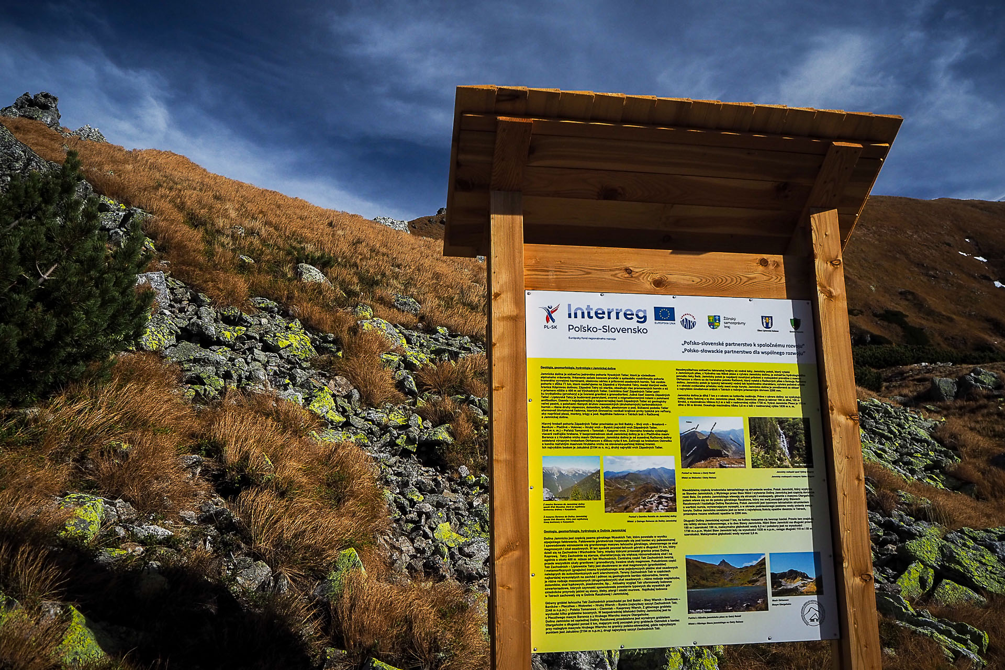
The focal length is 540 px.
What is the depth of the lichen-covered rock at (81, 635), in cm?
253.7
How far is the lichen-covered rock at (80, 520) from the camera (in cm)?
338.3
